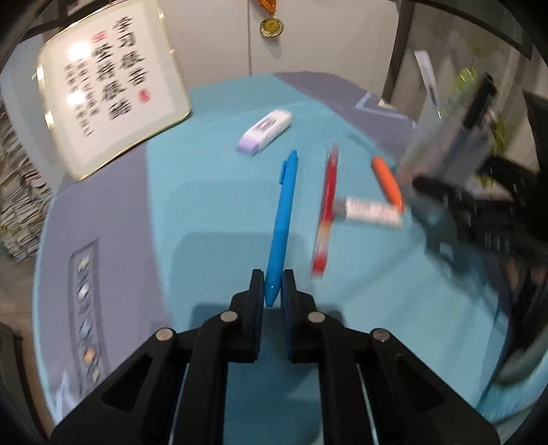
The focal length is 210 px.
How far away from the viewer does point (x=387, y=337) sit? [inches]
2.5 in
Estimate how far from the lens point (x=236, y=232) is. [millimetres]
148 mm
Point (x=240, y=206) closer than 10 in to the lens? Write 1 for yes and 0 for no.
1
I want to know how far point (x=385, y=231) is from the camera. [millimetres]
150 mm
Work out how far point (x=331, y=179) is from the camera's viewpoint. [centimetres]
17.2 cm
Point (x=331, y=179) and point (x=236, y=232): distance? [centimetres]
9.0 cm
